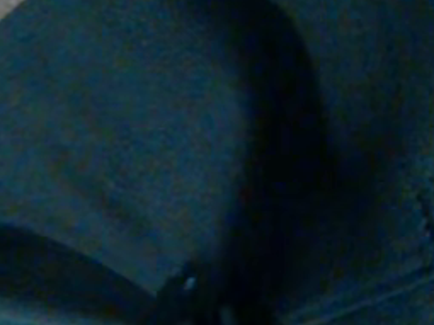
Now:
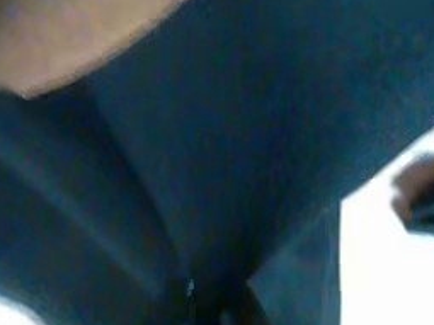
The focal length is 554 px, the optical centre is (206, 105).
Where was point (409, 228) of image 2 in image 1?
out of view
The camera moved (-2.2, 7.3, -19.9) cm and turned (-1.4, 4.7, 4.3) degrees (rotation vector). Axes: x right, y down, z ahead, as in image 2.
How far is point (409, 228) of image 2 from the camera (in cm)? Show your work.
Match in image 1: out of view, so can't triangulate
Depth ~ 31.4 cm
